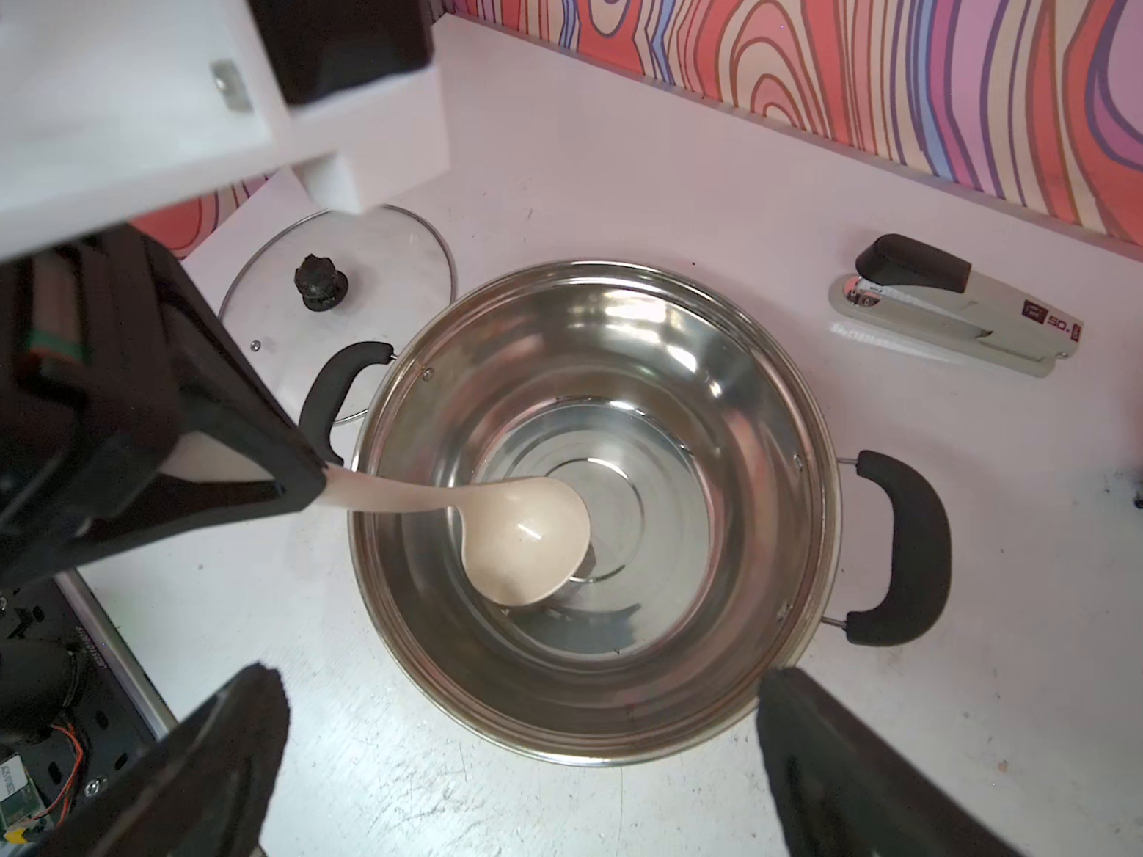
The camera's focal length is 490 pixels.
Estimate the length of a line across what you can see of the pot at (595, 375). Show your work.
Actual span ≈ 26.9 cm
Opposite edges: (516, 272), (734, 722)
Apparent span = √((734 - 516)² + (722 - 272)²) = 500 px
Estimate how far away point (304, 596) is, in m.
0.390
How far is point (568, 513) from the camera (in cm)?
34.8
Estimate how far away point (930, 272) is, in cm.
35.0
